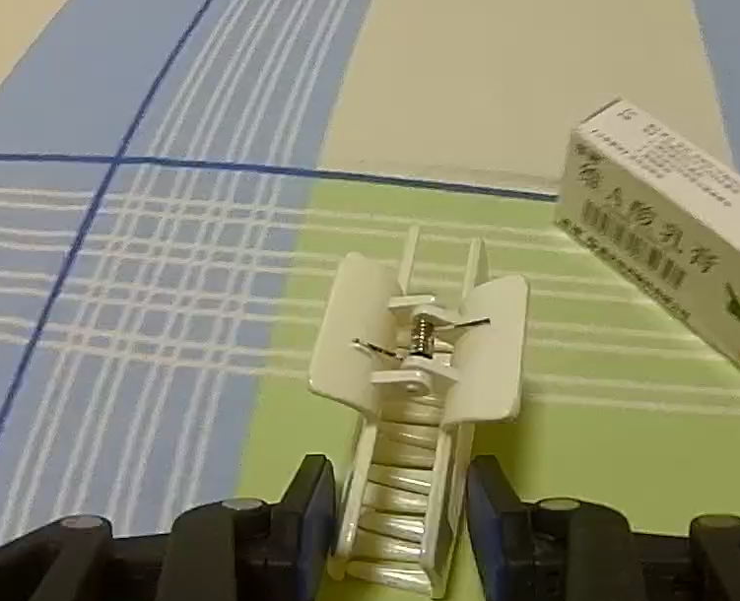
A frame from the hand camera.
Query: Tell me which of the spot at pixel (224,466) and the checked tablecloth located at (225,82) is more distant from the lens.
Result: I'd go with the checked tablecloth located at (225,82).
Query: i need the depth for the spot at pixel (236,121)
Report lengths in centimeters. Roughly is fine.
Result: I'd estimate 26 centimeters.
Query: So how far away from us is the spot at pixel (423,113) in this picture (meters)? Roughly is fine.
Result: Estimated at 0.26 meters.
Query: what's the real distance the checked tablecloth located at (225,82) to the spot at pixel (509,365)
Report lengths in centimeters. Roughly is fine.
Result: roughly 18 centimeters
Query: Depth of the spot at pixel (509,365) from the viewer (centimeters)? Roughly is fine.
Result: Close to 14 centimeters.
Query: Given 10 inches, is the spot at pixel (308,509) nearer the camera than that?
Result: Yes.
